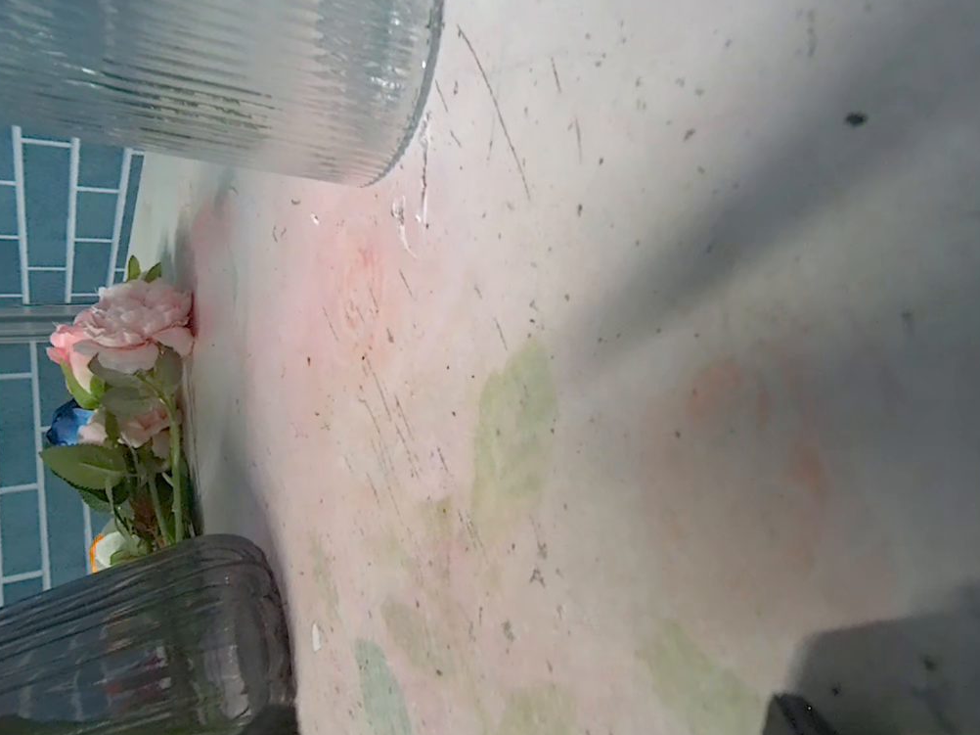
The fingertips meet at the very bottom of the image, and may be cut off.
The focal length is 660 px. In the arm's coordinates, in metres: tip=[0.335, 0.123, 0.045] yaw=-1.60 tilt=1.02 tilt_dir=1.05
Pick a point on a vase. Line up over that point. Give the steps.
Vase: pixel (52, 713)
Spot straight below the gripper: (682, 653)
Offset right in the picture ≈ -0.240 m
Offset up in the picture ≈ -0.097 m
Picture right, in the arm's axes = (cos(yaw), sin(yaw)) = (cos(-1.60), sin(-1.60)) = (-0.029, -1.000)
Picture up, in the arm's axes = (-sin(yaw), cos(yaw)) = (1.000, -0.029)
Move = offset right * picture right + offset up * picture up = -0.240 * (-0.029, -1.000) + (-0.097) * (1.000, -0.029) = (-0.090, 0.243) m
New position = tip + move = (0.335, 0.123) + (-0.090, 0.243) = (0.245, 0.366) m
Length of the move = sqrt((-0.090)^2 + 0.243^2) = 0.259 m
Lined up before moving (within 0.02 m)? 0.259 >= 0.02, so no
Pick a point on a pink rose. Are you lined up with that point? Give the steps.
Pink rose: pixel (137, 318)
Spot straight below the gripper: (682, 653)
Offset right in the picture ≈ -0.404 m
Offset up in the picture ≈ 0.048 m
Picture right, in the arm's axes = (cos(yaw), sin(yaw)) = (cos(-1.60), sin(-1.60)) = (-0.029, -1.000)
Picture up, in the arm's axes = (-sin(yaw), cos(yaw)) = (1.000, -0.029)
Move = offset right * picture right + offset up * picture up = -0.404 * (-0.029, -1.000) + 0.048 * (1.000, -0.029) = (0.060, 0.403) m
New position = tip + move = (0.335, 0.123) + (0.060, 0.403) = (0.395, 0.526) m
Length of the move = sqrt(0.060^2 + 0.403^2) = 0.407 m
Lined up (within 0.02 m)? 0.407 >= 0.02, so no
